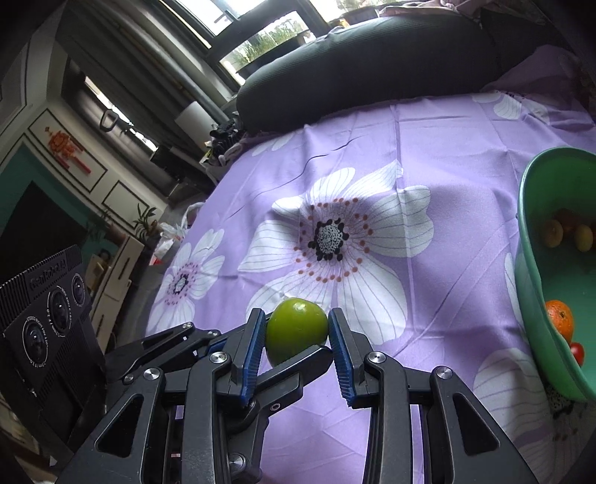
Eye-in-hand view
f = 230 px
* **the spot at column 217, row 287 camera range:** 0.318 m.
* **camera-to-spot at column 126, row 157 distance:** 1.800 m.
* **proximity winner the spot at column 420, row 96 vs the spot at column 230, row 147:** The spot at column 420, row 96.
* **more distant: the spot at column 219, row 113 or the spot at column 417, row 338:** The spot at column 219, row 113.
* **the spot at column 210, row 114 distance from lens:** 1.040 m.
